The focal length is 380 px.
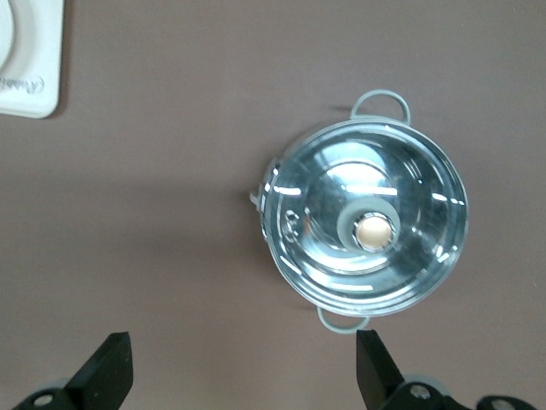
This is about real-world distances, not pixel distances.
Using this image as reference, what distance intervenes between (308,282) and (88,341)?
0.42 metres

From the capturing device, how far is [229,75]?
1.853ft

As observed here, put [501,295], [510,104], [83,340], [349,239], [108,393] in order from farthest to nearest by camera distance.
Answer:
[83,340], [501,295], [510,104], [349,239], [108,393]

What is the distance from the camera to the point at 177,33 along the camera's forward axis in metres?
0.56

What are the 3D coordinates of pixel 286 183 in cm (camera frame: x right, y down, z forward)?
(1.6, -2.6, 46.8)

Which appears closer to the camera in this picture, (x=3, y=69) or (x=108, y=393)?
(x=108, y=393)

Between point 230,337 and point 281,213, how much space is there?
0.28m

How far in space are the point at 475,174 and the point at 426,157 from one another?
17.5 centimetres

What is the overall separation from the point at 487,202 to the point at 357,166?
21.7cm

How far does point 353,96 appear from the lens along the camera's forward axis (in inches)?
22.12

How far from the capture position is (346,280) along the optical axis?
53.4 cm

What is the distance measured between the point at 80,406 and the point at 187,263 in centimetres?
51.2

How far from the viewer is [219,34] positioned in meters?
0.56

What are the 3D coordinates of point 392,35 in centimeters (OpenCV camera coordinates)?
(17.3, -24.4, 54.5)

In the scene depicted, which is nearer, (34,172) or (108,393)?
(108,393)

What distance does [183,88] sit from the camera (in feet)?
1.87

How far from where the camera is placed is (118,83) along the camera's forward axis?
22.59 inches

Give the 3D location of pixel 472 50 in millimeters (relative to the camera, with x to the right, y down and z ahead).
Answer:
(288, -222, 544)

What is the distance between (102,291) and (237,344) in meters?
0.24

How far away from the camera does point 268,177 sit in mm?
482

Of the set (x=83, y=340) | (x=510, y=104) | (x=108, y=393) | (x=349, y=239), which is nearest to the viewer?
(x=108, y=393)

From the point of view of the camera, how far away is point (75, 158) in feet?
1.95

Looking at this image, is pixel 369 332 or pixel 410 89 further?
pixel 410 89
